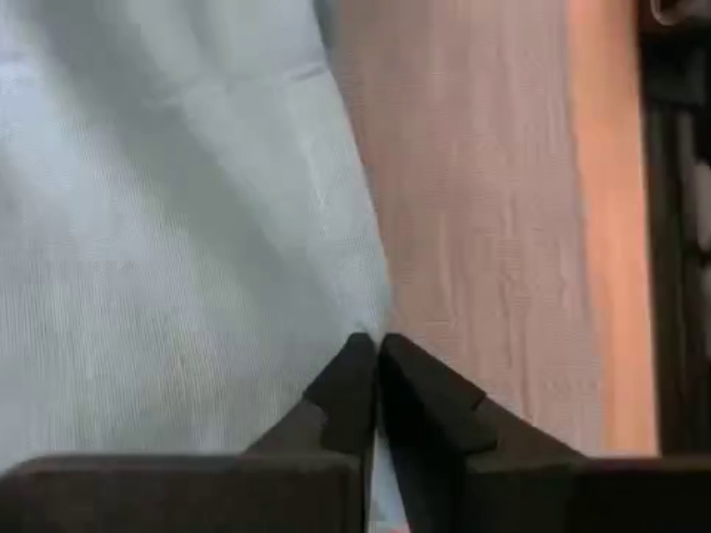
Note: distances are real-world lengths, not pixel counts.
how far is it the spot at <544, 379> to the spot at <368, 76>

11.2 cm

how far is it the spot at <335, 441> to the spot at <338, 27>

13.9 cm

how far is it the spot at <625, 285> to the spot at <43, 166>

18.1 cm

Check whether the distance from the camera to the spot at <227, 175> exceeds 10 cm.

yes

